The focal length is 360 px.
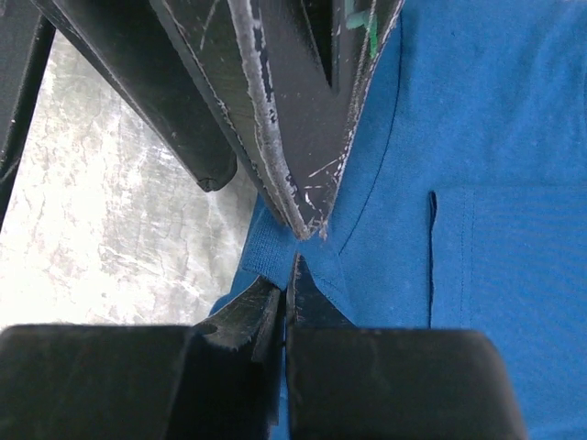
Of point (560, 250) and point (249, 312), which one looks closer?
point (249, 312)

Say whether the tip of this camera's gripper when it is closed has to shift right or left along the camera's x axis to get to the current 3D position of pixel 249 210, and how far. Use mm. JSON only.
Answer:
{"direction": "left", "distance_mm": 22}

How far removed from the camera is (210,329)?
74 mm

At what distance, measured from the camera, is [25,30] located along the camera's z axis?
0.559 ft

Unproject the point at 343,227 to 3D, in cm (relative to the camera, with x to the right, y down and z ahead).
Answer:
(2.3, 0.5, 19.5)

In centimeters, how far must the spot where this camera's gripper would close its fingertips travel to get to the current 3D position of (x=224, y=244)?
5.6

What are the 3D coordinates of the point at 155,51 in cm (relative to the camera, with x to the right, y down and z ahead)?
(-4.0, -4.5, 9.8)

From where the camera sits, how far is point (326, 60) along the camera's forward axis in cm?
7.3

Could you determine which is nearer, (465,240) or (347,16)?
(347,16)

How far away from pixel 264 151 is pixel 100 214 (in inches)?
5.80

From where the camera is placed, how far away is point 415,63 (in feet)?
0.62

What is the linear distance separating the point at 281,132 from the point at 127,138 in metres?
0.14

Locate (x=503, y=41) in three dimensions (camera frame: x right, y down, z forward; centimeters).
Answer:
(11.2, -9.7, 19.7)

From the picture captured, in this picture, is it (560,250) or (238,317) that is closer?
(238,317)

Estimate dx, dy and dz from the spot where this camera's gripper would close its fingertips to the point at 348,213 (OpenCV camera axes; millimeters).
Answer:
(31, -21, 46)

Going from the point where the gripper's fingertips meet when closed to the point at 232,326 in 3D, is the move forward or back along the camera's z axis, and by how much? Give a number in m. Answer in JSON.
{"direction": "back", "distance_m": 0.073}

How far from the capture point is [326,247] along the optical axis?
189 mm

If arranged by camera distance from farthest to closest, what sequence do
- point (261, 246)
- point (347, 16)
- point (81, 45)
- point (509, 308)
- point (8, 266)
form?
point (509, 308) → point (8, 266) → point (261, 246) → point (81, 45) → point (347, 16)

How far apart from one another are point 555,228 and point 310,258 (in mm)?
152

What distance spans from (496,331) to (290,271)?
6.22 inches

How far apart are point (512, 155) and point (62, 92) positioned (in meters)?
0.24

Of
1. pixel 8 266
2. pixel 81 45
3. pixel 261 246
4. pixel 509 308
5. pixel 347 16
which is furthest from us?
pixel 509 308

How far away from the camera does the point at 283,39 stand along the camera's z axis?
0.06m

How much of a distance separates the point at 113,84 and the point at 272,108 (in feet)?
0.21

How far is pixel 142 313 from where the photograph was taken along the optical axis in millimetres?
191

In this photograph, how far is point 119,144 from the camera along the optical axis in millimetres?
182

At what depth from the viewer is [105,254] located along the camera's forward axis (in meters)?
0.19
